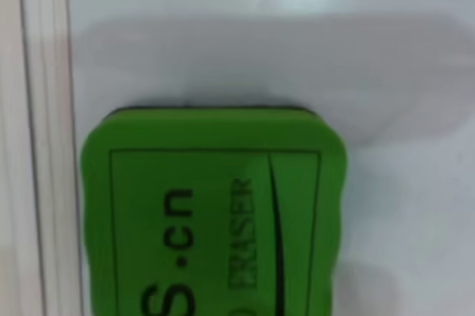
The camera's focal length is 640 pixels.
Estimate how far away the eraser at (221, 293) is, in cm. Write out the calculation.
Physical size ≈ 6.0 cm
Endpoints: (90, 293), (331, 293)
Size in pixels = 331 - 90 = 241 px
Depth = focal length · physical size / size in pixels = 640 · 6.0 / 241 = 15.9 cm
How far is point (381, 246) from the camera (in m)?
0.174
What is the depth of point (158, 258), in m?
0.156
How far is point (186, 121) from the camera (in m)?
0.146
